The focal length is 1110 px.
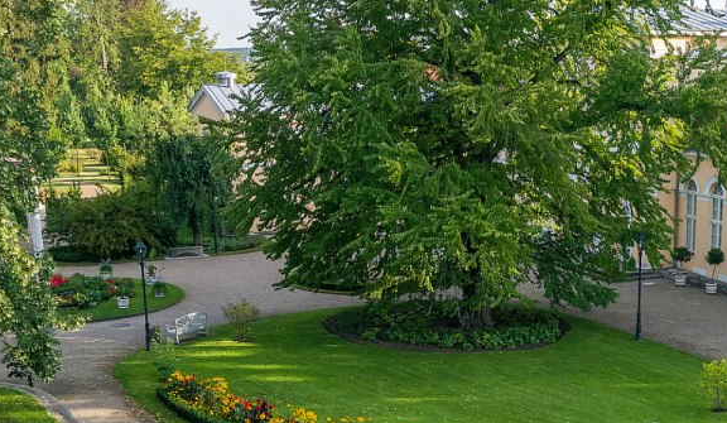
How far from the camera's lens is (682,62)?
2964 centimetres

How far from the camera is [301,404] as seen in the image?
25.0 metres

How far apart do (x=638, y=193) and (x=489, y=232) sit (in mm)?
6215

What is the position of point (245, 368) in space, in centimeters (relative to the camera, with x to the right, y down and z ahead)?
(-290, 394, 2828)

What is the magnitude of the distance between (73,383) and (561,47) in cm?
1521

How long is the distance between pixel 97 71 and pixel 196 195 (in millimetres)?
12468

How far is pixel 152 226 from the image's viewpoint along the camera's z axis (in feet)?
157

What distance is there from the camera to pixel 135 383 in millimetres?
27702

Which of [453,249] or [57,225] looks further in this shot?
[57,225]

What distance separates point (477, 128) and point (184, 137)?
853 inches

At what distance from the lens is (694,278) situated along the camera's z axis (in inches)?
1579

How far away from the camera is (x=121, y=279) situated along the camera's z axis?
4120 centimetres

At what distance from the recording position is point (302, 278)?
3207 cm

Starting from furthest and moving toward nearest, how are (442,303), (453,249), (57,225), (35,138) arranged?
1. (57,225)
2. (442,303)
3. (453,249)
4. (35,138)

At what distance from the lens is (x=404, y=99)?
29.1 meters

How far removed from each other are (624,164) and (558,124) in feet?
9.24

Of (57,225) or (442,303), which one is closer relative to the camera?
(442,303)

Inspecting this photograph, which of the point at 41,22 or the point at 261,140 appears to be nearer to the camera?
the point at 41,22

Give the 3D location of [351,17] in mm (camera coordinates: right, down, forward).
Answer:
(-216, -5105, 30604)

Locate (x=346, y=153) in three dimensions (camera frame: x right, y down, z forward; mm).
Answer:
(-354, -1398, 28085)

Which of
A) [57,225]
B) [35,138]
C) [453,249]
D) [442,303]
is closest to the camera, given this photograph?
[35,138]

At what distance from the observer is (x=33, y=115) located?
22415 mm

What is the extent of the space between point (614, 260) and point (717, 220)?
33.9ft
